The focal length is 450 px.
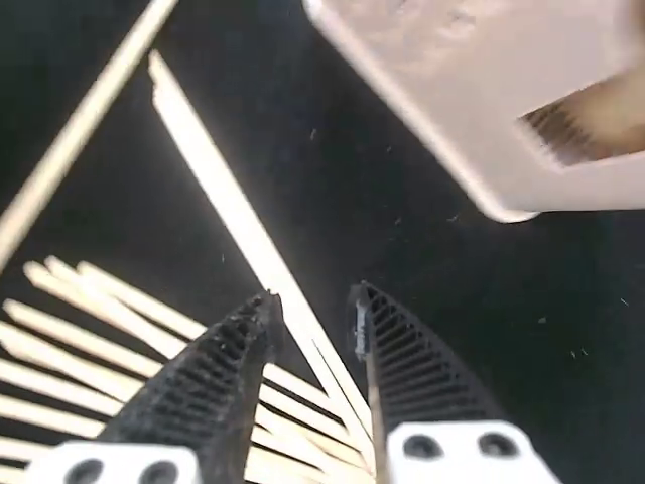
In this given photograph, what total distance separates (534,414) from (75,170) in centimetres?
22.5

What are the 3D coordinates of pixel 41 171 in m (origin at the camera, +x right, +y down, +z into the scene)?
(-0.115, -0.028, 0.179)

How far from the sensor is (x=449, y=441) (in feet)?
0.254

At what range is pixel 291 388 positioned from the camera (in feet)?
0.633

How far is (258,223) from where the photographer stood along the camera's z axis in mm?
191

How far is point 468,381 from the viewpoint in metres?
0.094

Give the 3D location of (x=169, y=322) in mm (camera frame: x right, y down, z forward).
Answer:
(-67, 32, 185)

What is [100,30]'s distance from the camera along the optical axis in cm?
18.3

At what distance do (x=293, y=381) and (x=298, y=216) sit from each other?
0.231 ft

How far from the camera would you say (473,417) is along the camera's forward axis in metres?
0.086

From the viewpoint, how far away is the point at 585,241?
213 mm

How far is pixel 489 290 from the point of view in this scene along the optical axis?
0.207m

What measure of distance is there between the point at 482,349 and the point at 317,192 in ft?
0.336

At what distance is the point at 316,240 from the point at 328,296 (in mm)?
25

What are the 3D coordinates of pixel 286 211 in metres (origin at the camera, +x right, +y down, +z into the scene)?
(-0.020, -0.013, 0.192)

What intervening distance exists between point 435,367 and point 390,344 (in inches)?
0.51

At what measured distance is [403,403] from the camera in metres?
0.088
